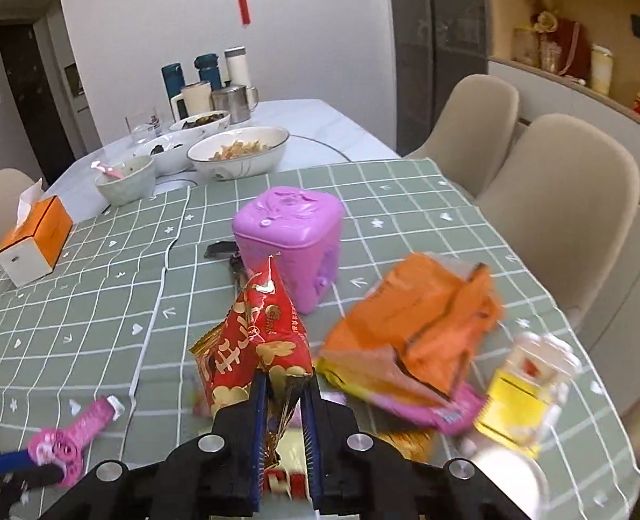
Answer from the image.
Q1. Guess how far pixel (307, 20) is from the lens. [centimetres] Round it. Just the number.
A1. 150

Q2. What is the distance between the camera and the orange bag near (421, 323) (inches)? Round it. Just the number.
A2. 9

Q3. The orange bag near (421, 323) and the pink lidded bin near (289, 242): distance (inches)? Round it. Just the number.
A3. 5

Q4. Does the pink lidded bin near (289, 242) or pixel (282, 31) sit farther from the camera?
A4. pixel (282, 31)

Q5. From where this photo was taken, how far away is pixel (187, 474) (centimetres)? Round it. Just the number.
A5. 6

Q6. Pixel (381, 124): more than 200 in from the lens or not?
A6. no

